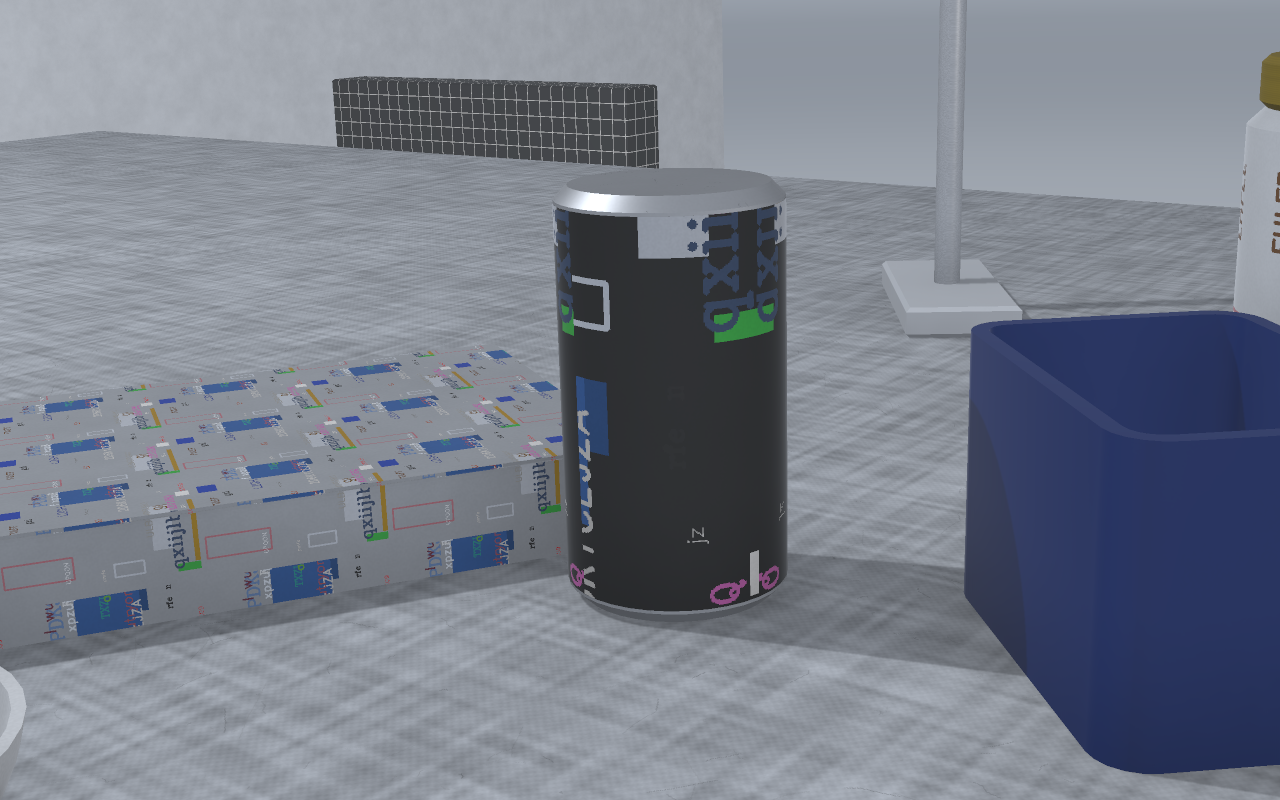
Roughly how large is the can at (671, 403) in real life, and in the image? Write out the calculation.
Real size ≈ 13.0 cm
Edges: (668, 168), (675, 621)
Size in pixels = √((675 − 668)² + (621 − 168)²) = 453 px
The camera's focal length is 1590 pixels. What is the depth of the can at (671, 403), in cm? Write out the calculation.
Depth = focal length × real size / size in pixels = 1590 × 13.0 / 453 = 45.6 cm
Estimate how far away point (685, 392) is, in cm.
43.3
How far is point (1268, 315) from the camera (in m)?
0.463
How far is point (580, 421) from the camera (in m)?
0.449
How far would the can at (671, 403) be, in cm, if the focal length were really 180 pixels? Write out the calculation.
Depth = focal length × real size / size in pixels = 180 × 13.0 / 453 = 5.2 cm
